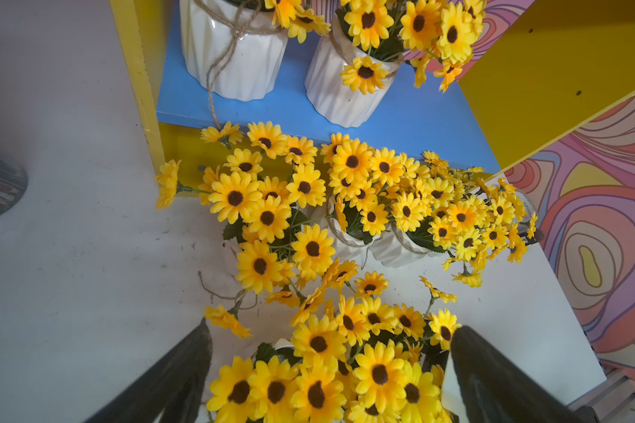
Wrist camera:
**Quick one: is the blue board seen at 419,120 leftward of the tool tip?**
No.

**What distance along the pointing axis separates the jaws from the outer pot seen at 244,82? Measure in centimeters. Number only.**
18.5

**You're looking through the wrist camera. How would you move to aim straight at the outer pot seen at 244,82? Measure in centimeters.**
left 7.9 and up 7.8

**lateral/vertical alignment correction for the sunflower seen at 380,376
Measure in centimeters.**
right 3.6 and down 9.8

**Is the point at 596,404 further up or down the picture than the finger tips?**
Down.

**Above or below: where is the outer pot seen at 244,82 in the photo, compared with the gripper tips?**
Above.

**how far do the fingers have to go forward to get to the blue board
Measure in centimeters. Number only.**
32.2

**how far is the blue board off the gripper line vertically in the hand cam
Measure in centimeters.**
up 2.3

